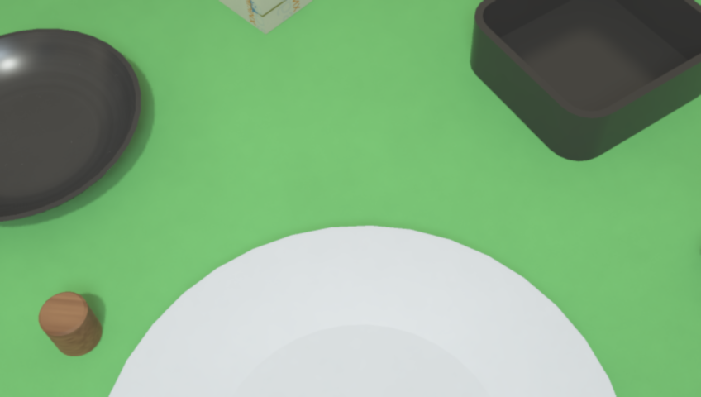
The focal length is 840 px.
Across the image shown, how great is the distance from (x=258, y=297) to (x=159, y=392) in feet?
0.21

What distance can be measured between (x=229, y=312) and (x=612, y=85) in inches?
9.94

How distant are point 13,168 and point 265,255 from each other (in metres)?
0.16

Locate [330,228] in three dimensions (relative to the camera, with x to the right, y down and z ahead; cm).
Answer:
(-1.0, 1.5, 42.1)

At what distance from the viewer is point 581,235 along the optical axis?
42.8cm

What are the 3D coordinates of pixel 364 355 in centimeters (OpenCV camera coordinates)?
(0.6, 7.4, 39.3)

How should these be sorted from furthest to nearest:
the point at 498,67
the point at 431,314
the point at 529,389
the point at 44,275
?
the point at 498,67
the point at 44,275
the point at 431,314
the point at 529,389

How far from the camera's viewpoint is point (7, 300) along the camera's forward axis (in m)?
0.42

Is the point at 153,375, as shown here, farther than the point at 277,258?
No

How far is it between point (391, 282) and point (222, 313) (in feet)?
0.27

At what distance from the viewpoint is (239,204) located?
17.66 inches

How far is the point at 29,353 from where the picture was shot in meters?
0.41

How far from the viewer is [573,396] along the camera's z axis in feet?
1.21

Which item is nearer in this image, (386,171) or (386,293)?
(386,293)

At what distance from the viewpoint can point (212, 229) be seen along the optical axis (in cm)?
44.1

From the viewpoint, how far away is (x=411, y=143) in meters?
0.47

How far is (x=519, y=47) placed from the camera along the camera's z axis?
49.9 centimetres
